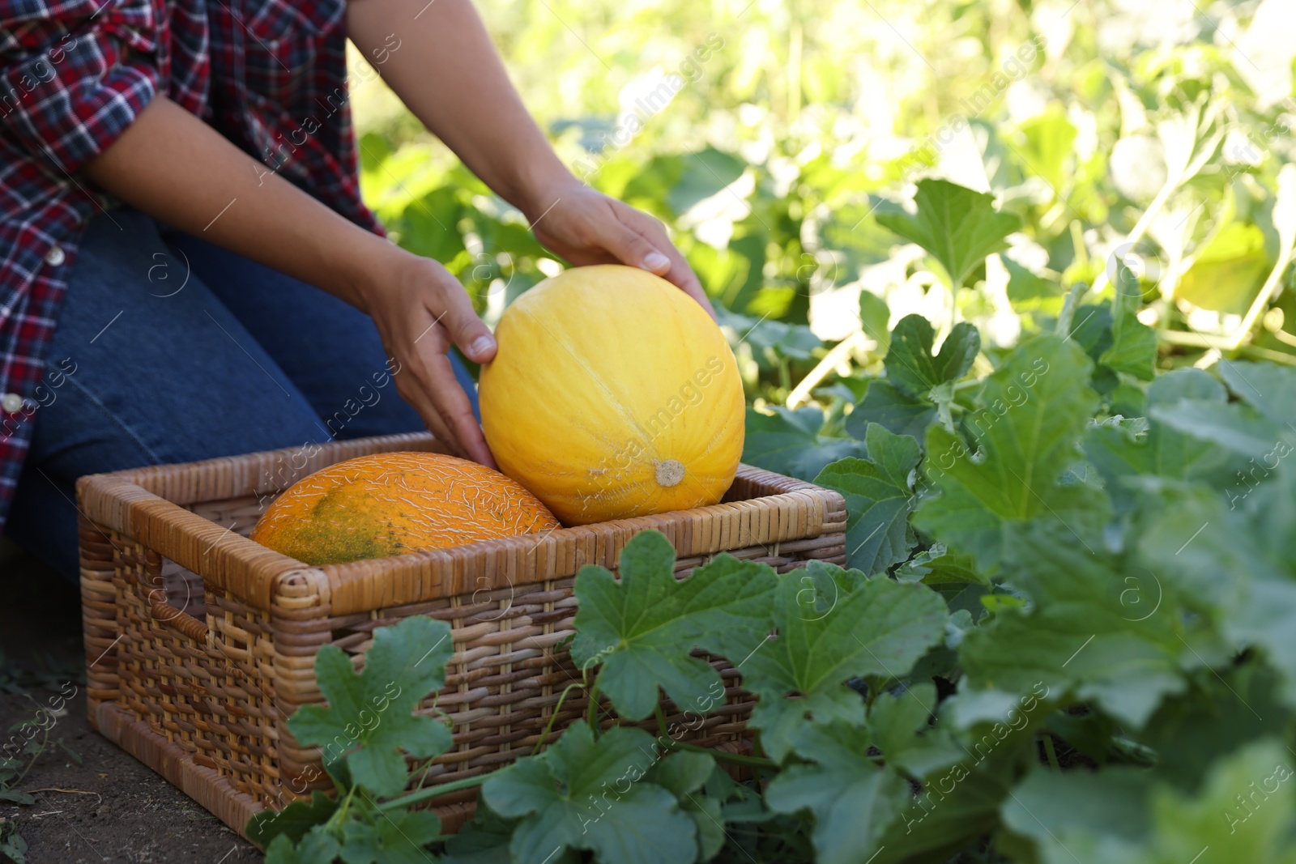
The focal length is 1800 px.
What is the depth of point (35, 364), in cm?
138.0
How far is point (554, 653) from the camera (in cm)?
110.7
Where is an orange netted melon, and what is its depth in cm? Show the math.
Position in the image: (397, 508)
Endpoints: (257, 524), (535, 498)
Size in pixels = √((535 - 257)² + (524 - 498)²) = 279 px
Real size ≈ 18.1 cm
Depth = focal length × real size / size in pixels = 1800 × 18.1 / 279 = 116.8 cm
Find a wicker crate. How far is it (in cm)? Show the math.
Position in the image: (274, 611)
Endpoints: (87, 643), (839, 559)
Size in pixels = √((839 - 87)² + (643 - 559)²) = 757 px
Real size ≈ 46.9 cm
Depth = focal length × real size / size in pixels = 1800 × 46.9 / 757 = 111.5 cm
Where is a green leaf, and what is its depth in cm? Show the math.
Position in the image: (1015, 456)
Endpoints: (963, 552), (1075, 345)
Size in pixels = √((1075 - 963)² + (552 - 345)²) = 235 px
Real size ≈ 12.5 cm
Depth = focal length × real size / size in pixels = 1800 × 12.5 / 235 = 95.7 cm
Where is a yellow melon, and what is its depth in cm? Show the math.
Position in the image: (612, 397)
Endpoints: (500, 319), (731, 477)
Size in pixels = √((731 - 500)² + (477 - 319)²) = 280 px
Real size ≈ 18.8 cm
Depth = focal length × real size / size in pixels = 1800 × 18.8 / 280 = 120.9 cm
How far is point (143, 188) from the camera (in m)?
1.340
